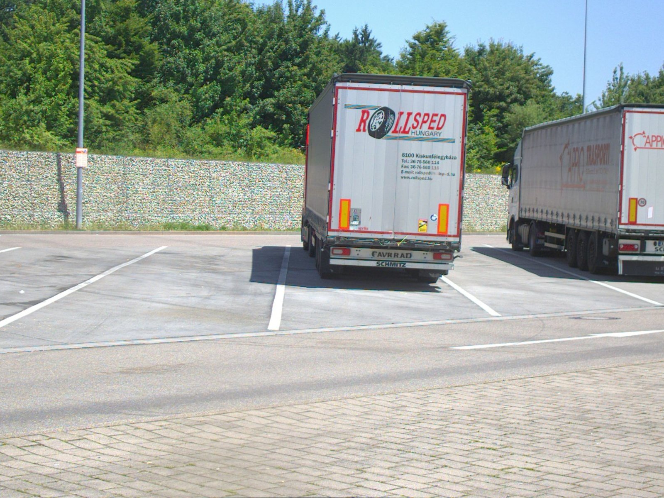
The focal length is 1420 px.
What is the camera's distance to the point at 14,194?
46499mm

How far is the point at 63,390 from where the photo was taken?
12020mm

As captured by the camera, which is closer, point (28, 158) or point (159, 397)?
point (159, 397)

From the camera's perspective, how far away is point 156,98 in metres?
55.5

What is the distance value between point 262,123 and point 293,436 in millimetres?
50526

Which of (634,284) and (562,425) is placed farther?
(634,284)

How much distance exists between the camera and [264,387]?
1229 centimetres

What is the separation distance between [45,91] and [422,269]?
2454 centimetres

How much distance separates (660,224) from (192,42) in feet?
95.4

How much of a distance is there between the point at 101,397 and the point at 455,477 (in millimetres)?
4560

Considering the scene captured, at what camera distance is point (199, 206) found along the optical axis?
5218 centimetres

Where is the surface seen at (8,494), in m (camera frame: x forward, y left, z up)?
(6.92, 1.58, -1.19)

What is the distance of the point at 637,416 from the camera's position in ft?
33.5

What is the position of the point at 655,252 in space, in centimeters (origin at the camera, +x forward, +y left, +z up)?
(3235, -731, -8)

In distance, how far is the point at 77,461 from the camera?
7887mm

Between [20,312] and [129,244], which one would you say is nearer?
[20,312]

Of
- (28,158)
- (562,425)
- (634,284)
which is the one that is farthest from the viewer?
(28,158)

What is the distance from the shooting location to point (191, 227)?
50.3 metres

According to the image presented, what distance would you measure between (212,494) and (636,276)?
28.5 m

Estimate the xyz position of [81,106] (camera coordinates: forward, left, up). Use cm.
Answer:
(5154, 911, 517)

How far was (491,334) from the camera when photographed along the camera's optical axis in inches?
740

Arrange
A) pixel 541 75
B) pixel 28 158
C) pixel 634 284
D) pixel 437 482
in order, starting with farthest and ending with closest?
pixel 541 75 > pixel 28 158 > pixel 634 284 > pixel 437 482

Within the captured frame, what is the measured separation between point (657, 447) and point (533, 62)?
66.5 metres
